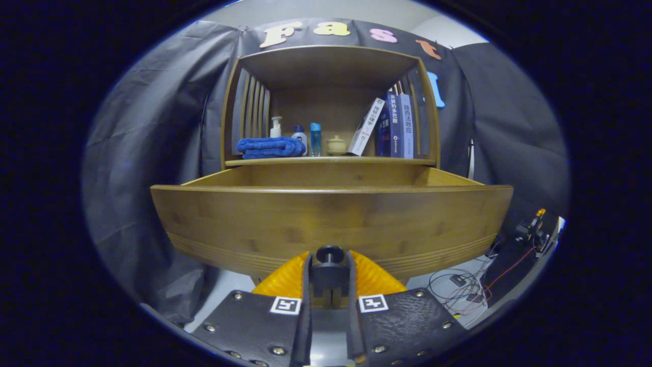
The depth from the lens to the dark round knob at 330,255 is 13.7 centimeters.
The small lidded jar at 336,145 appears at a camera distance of 57.5 centimeters.
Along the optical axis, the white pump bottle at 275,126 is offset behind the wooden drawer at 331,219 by 45.0 centimeters.
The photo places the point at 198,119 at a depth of 56.9 centimeters.
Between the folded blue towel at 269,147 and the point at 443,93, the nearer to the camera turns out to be the folded blue towel at 269,147.
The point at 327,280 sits 11.1 centimeters from the camera.
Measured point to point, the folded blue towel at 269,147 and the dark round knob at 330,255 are 35.1 centimeters apart.
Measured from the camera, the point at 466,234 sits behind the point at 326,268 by 3.3 centimeters.
